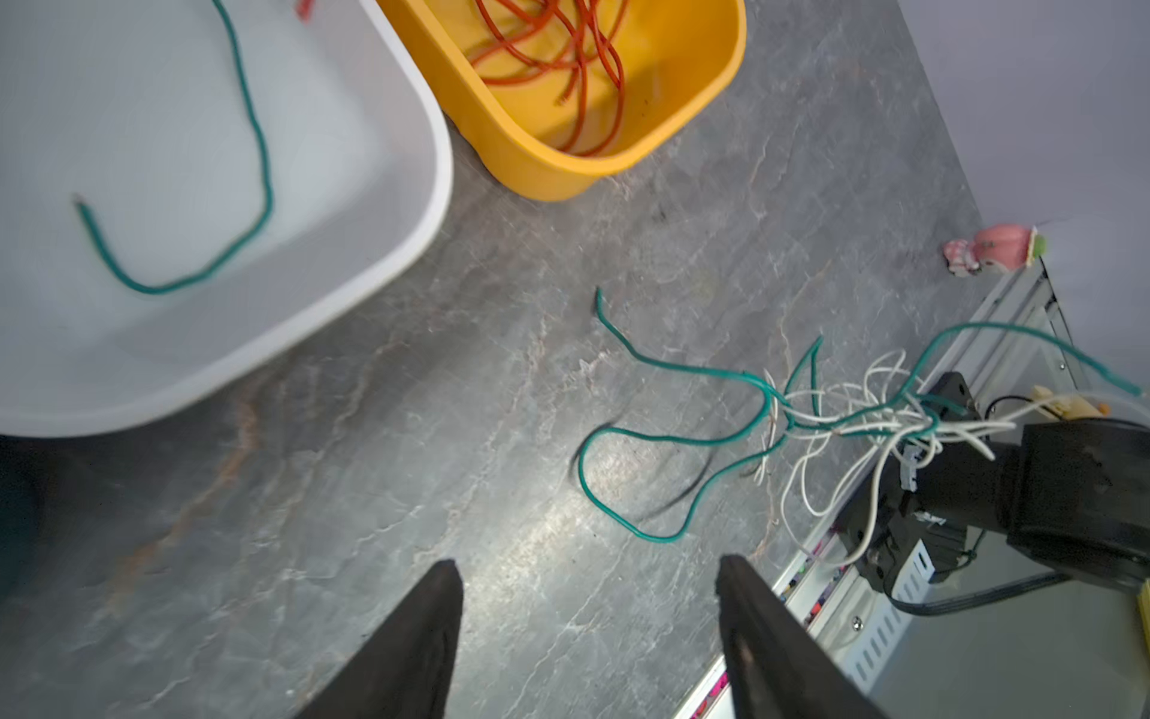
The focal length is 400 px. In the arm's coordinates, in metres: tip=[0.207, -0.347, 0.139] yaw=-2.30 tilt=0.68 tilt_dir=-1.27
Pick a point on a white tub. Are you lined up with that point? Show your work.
White tub: pixel (126, 128)
Where the gripper would land if lowered vertically: (483, 483)
Offset right in the image ~ -0.148 m
Offset up in the image ~ 0.144 m
Image right, in the arm's axes = (cos(yaw), sin(yaw)) = (cos(-2.30), sin(-2.30)) = (-0.666, -0.746)
Image up, in the arm's axes = (-sin(yaw), cos(yaw)) = (0.746, -0.666)
Move = offset right * image right + offset up * image up = -0.148 * (-0.666, -0.746) + 0.144 * (0.746, -0.666) = (0.206, 0.015) m
Target = tip + move = (0.207, -0.347) + (0.206, 0.015) = (0.413, -0.332) m
Length of the move = sqrt(0.206**2 + 0.015**2) = 0.207 m
Lined up (within 0.02 m)? 0.207 >= 0.02, so no
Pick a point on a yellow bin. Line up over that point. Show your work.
Yellow bin: pixel (680, 41)
Where the gripper would land if lowered vertically: (483, 483)
Offset right in the image ~ 0.104 m
Offset up in the image ~ 0.241 m
Image right, in the arm's axes = (cos(yaw), sin(yaw)) = (cos(-2.30), sin(-2.30)) = (-0.666, -0.746)
Image up, in the arm's axes = (-sin(yaw), cos(yaw)) = (0.746, -0.666)
Move = offset right * image right + offset up * image up = 0.104 * (-0.666, -0.746) + 0.241 * (0.746, -0.666) = (0.111, -0.238) m
Target = tip + move = (0.207, -0.347) + (0.111, -0.238) = (0.318, -0.585) m
Length of the move = sqrt(0.111**2 + (-0.238)**2) = 0.263 m
Lined up before the move (within 0.02 m)? 0.263 >= 0.02, so no
